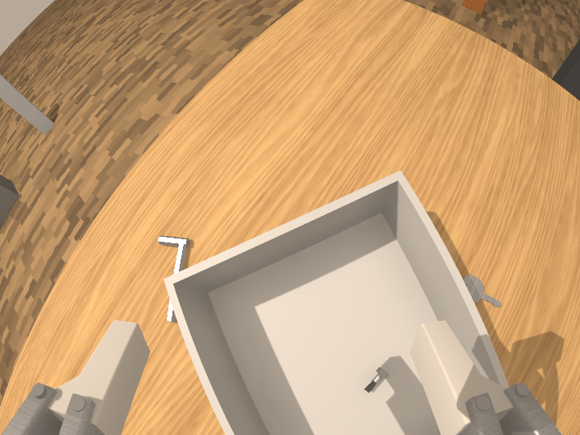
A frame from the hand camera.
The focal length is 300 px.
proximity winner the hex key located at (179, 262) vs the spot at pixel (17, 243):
The hex key located at (179, 262)
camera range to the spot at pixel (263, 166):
30.4 cm
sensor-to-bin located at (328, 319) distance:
24.7 cm
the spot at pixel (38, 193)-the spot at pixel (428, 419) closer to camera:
The spot at pixel (428, 419)
